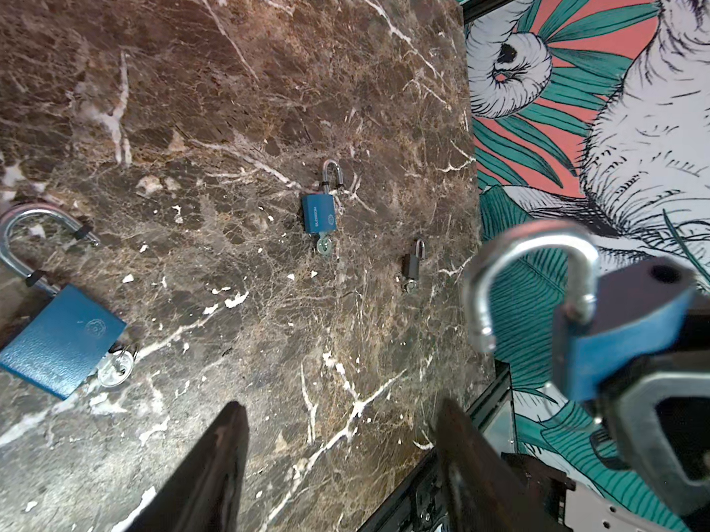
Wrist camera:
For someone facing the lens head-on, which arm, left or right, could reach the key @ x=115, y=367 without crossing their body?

right

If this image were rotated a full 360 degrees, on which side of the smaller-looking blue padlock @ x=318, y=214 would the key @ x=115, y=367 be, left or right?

left

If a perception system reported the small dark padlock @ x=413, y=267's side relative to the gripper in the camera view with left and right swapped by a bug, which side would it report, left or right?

left

